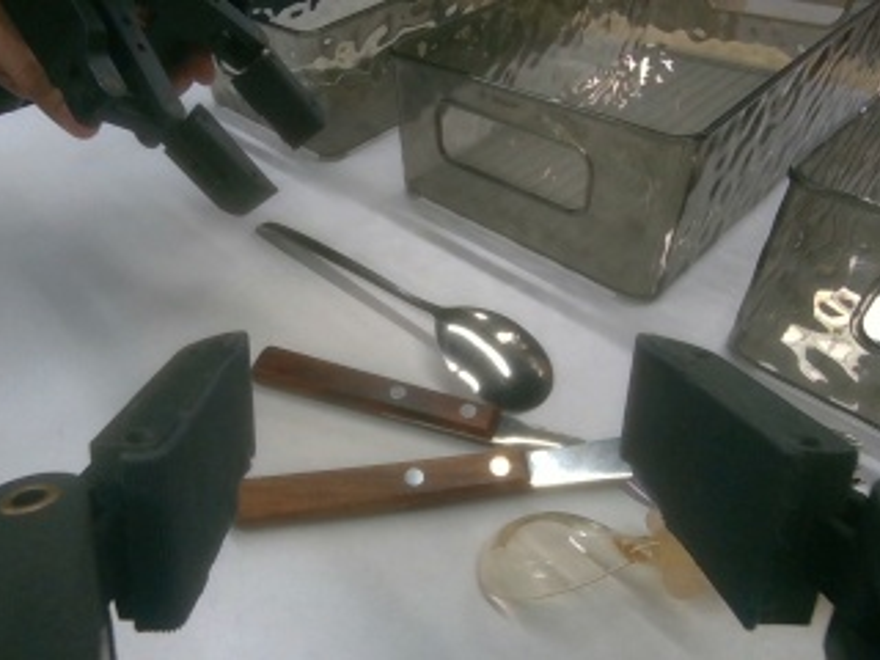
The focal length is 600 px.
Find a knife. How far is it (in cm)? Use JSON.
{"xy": [394, 488], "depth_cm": 19.1}
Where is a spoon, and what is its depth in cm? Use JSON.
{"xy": [493, 350], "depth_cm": 23.0}
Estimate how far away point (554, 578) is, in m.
0.173
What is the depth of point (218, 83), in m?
0.420
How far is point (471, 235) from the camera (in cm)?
30.0
